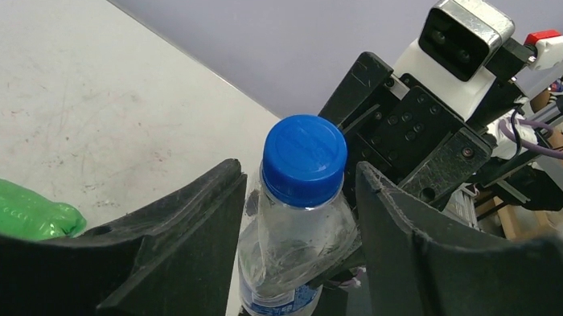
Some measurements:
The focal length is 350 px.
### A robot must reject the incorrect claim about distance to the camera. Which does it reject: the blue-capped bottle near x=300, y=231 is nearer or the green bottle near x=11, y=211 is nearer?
The green bottle is nearer

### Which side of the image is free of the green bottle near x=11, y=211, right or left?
Right

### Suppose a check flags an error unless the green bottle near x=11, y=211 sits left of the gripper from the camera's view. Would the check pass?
Yes

